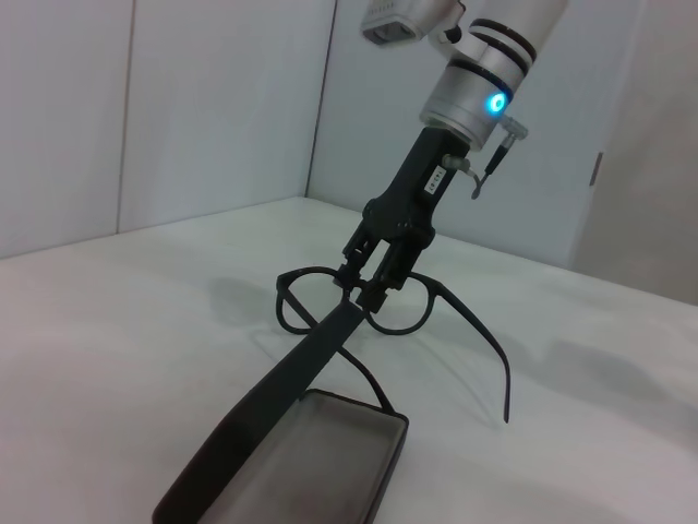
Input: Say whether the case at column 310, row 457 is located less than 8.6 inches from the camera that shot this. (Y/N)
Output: N
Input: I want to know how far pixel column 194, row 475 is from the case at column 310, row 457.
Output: about 4.7 inches
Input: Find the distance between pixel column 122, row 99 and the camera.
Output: about 24.5 inches
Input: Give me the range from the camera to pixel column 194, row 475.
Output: about 10.2 inches
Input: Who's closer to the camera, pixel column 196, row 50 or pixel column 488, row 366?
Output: pixel column 488, row 366
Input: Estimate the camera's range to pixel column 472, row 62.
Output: about 18.2 inches
